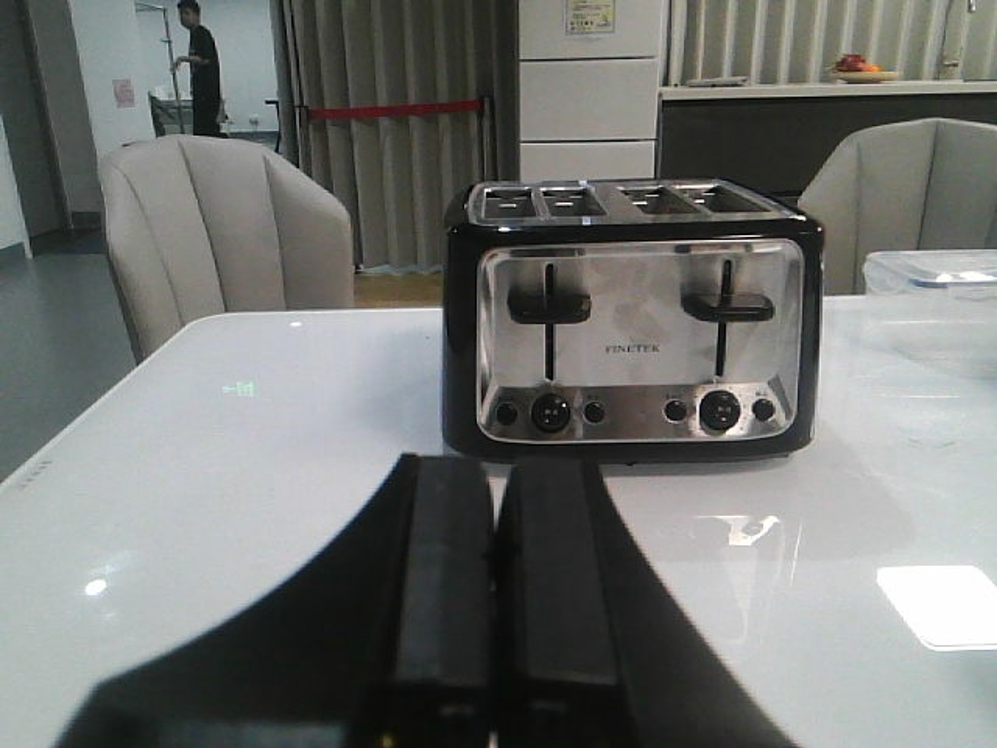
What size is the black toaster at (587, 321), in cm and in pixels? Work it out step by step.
Physical span ≈ 24.7 cm
Edges: (444, 321), (818, 321)
Span in the image = 818 - 444 = 374 px
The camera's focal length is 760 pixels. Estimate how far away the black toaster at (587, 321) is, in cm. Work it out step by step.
Depth = focal length * physical span / span in the image = 760 * 24.7 / 374 = 50.2 cm
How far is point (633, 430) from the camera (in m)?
0.52
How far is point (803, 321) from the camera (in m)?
0.51
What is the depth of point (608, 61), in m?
3.24
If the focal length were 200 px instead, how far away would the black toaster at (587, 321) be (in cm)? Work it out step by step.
Depth = focal length * physical span / span in the image = 200 * 24.7 / 374 = 13.2 cm
